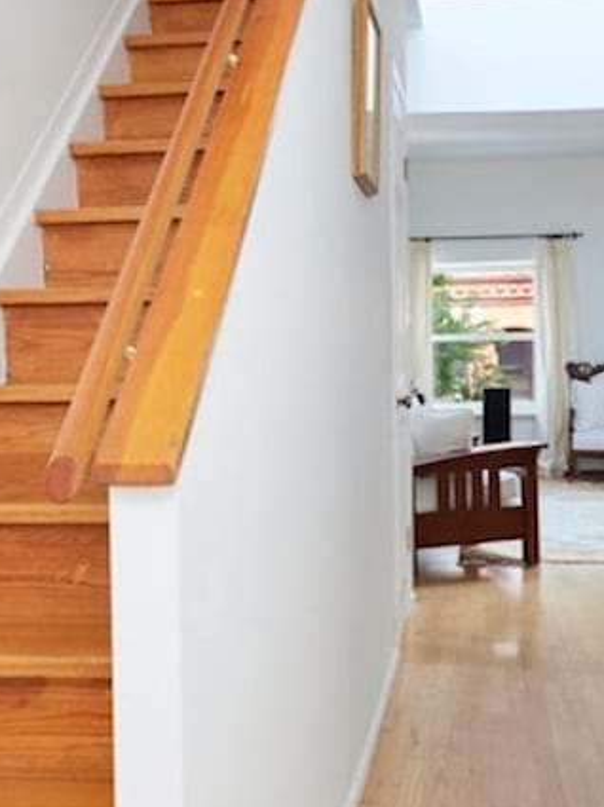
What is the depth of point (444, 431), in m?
5.27
